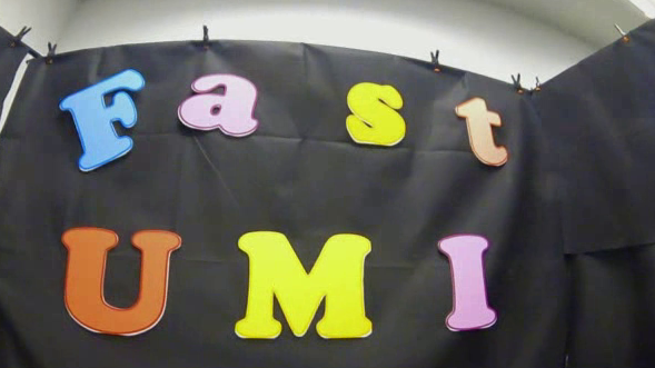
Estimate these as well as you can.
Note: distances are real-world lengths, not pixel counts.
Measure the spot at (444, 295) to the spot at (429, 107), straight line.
67.3 cm

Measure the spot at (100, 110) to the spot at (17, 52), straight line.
42.7 cm

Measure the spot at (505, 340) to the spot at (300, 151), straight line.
85.0 cm

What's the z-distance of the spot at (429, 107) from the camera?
114.3 cm

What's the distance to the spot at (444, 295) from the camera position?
87.0 cm

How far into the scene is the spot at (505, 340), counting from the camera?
85.7 cm

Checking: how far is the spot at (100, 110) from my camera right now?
85.3 cm

